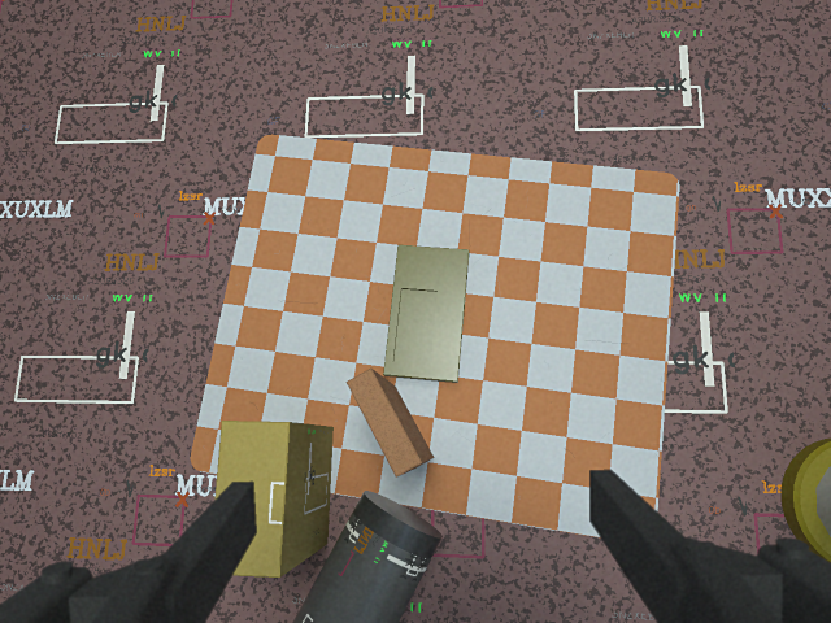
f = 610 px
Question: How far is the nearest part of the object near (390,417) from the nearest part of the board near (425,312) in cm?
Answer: 0.7 centimeters

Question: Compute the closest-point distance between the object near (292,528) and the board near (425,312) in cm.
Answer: 5.5 centimeters

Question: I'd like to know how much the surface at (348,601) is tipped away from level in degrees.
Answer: 6 degrees

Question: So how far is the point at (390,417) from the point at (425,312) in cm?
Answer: 14.1 centimeters

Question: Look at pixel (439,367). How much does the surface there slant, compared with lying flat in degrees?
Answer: 0 degrees

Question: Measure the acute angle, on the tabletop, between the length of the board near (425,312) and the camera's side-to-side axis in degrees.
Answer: 84 degrees

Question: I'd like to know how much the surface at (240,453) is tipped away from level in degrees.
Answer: 0 degrees

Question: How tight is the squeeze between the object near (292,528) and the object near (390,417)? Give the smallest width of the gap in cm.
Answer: 4.0 centimeters

